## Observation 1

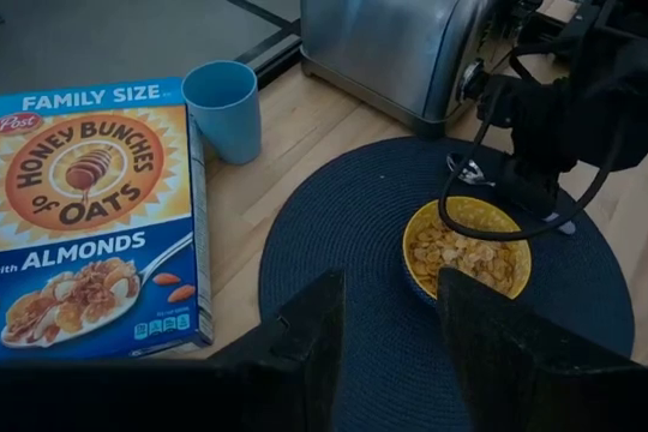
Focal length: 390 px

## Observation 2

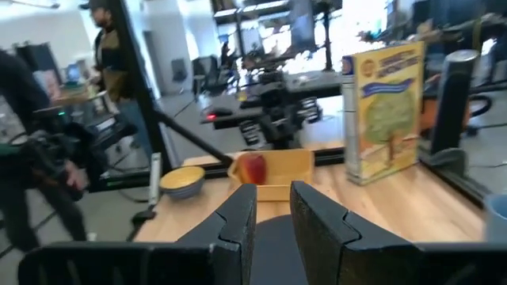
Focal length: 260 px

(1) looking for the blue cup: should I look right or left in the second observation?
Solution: right
